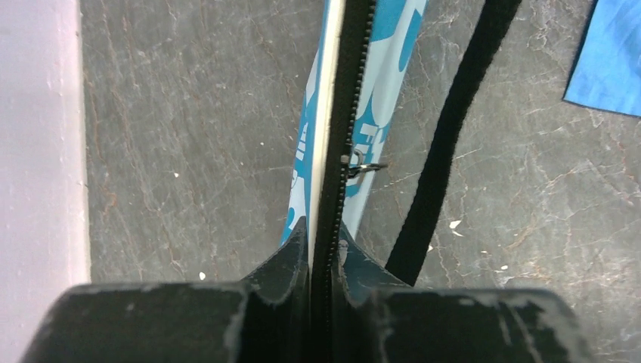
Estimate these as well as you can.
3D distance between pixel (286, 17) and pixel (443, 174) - 7.0 inches
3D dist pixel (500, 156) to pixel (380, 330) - 8.7 inches
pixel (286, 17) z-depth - 10.6 inches
